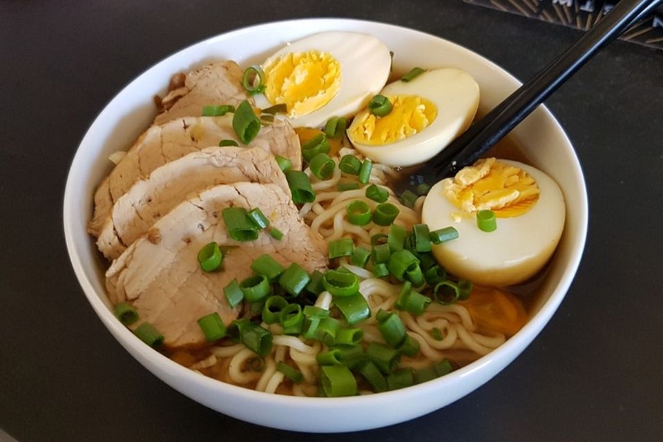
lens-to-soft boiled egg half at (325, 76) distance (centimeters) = 41
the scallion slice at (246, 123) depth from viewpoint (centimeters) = 37
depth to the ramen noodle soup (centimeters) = 38
